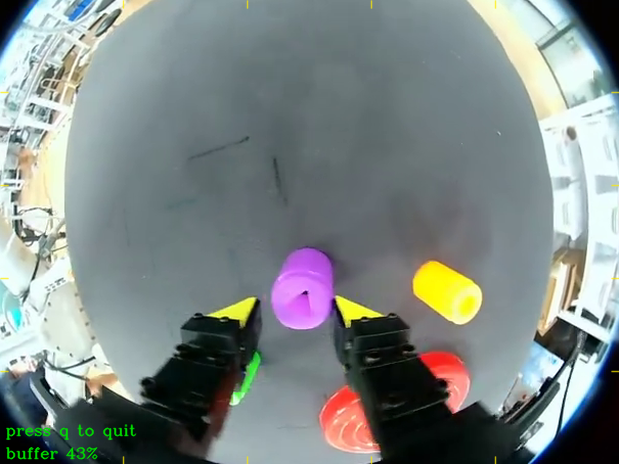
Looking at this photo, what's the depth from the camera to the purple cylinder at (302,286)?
Around 10 centimeters
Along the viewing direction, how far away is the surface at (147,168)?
Around 15 centimeters
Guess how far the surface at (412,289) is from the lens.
Around 15 centimeters
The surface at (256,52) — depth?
Around 13 centimeters
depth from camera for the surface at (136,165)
Around 15 centimeters
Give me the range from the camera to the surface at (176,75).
Around 14 centimeters
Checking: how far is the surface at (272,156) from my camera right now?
Around 14 centimeters
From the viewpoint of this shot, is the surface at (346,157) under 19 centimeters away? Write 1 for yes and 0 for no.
1
